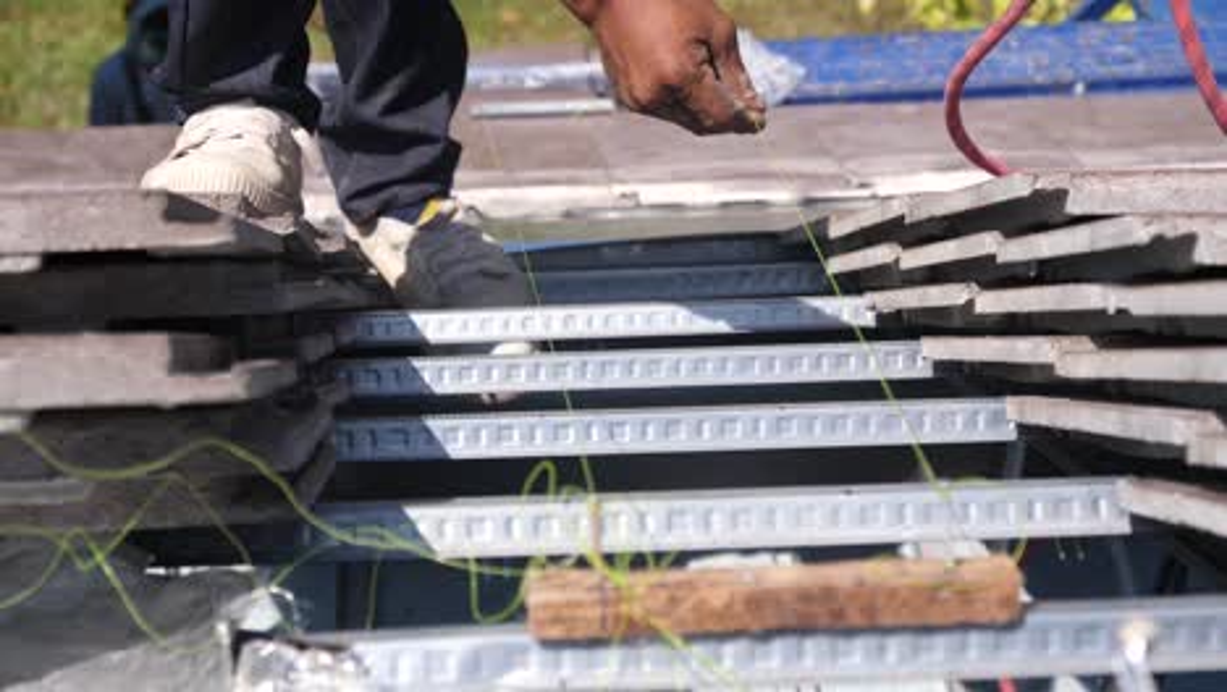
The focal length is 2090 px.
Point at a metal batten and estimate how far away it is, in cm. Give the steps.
Location: (743, 520)
Endpoints: (279, 543), (1120, 504)
Apparent span = √((1120 - 279)² + (543 - 504)²) = 842 px
Physical span ≈ 59.9 cm
Distance from the camera = focal length · physical span / apparent span = 2090 · 59.9 / 842 = 148.7 cm
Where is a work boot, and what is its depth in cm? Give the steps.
Location: (447, 271)
Endpoints: (381, 218), (536, 349)
Apparent span = √((536 - 381)² + (349 - 218)²) = 203 px
Physical span ≈ 19.5 cm
Distance from the camera = focal length · physical span / apparent span = 2090 · 19.5 / 203 = 200.8 cm
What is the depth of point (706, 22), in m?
1.516
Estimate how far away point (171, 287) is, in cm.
141.9
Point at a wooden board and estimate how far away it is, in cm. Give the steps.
Location: (774, 598)
Endpoints: (528, 609), (1021, 588)
Apparent span = √((1021 - 528)² + (609 - 588)²) = 493 px
Physical span ≈ 30.4 cm
Distance from the camera = focal length · physical span / apparent span = 2090 · 30.4 / 493 = 128.9 cm
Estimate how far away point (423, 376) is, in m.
1.805
